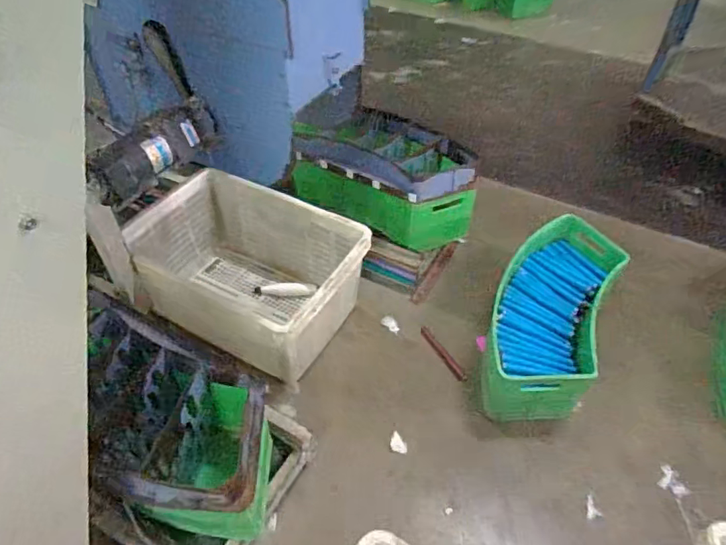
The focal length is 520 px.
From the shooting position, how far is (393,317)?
5.054 feet

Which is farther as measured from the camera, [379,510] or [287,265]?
[287,265]

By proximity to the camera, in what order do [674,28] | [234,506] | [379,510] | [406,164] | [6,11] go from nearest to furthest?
[6,11] → [234,506] → [379,510] → [406,164] → [674,28]

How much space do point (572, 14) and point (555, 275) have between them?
1.218 metres

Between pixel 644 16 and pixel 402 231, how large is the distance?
1.174 meters

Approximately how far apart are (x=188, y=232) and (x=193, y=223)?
0.344ft

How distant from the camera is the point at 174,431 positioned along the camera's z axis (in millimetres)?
1006

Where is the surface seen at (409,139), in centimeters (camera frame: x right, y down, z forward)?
(13.8, -39.1, 153.9)

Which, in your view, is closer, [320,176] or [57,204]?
[57,204]

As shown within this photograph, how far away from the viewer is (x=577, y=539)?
1130mm

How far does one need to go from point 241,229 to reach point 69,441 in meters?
0.975

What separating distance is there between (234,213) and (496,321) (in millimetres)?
821

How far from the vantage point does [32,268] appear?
1.812 ft

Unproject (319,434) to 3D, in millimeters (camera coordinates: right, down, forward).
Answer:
(-110, 412, 1331)

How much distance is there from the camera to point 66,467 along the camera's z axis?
0.705 meters

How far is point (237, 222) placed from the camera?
5.190 ft

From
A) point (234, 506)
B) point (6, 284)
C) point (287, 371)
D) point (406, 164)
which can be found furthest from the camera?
point (406, 164)

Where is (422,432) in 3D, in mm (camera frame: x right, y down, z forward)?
(149, 397, 1297)

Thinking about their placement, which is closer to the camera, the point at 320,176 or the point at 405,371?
the point at 405,371

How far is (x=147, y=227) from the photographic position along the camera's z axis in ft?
4.617

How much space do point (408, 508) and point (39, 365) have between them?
0.879m

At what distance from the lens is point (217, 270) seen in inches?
64.93

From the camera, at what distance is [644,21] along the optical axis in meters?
1.797
